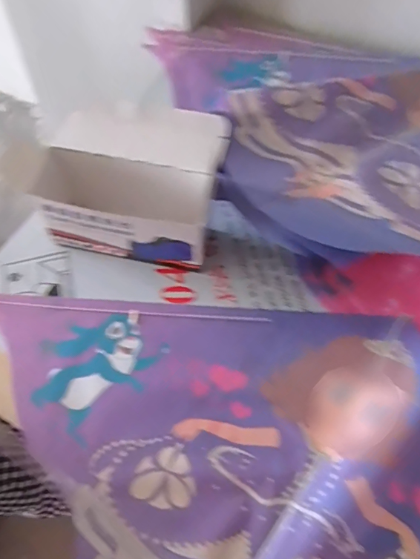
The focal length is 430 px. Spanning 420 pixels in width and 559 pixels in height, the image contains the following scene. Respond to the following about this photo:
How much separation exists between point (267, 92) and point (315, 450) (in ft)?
1.524

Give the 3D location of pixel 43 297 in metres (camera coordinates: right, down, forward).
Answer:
(-0.219, 0.025, 0.553)

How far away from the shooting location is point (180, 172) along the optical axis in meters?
0.532

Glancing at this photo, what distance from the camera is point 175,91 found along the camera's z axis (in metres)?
0.727

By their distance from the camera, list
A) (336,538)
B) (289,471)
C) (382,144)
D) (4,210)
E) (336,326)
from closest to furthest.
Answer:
(336,538), (289,471), (336,326), (382,144), (4,210)

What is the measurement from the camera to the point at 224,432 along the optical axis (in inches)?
18.79

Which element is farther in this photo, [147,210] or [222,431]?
[147,210]

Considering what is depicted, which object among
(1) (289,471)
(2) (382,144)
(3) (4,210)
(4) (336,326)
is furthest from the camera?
(3) (4,210)

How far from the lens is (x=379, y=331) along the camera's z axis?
0.542 m

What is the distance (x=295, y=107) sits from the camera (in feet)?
2.055

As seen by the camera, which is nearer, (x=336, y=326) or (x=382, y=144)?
(x=336, y=326)

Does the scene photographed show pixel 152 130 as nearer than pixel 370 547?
No

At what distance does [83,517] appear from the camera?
418mm

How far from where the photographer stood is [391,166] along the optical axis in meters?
0.586

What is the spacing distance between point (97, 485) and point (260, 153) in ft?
1.461

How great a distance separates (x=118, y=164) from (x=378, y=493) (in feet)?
1.522

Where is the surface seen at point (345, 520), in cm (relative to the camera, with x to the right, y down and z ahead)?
(13.5, 24.1, 42.2)

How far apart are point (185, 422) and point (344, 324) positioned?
0.753ft

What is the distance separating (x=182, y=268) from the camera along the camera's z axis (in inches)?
22.54

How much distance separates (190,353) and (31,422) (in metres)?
0.205

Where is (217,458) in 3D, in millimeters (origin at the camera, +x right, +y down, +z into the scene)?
(8, 198, 461)

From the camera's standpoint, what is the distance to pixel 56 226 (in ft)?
1.806

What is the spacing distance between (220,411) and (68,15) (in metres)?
1.131
